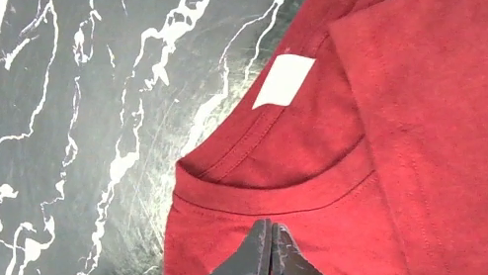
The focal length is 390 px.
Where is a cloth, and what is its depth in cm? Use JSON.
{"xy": [425, 166], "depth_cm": 22.3}
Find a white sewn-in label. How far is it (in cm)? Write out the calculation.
Location: (286, 76)
Opposite edges: (267, 75), (297, 90)
Span in the image = √((297 - 267)² + (90 - 75)²) = 34 px
Real span ≈ 1.9 cm
Distance from the camera = focal length × real span / span in the image = 390 × 1.9 / 34 = 21.8 cm
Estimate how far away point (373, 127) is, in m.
0.222
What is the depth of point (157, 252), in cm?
27.4
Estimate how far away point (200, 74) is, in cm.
23.5
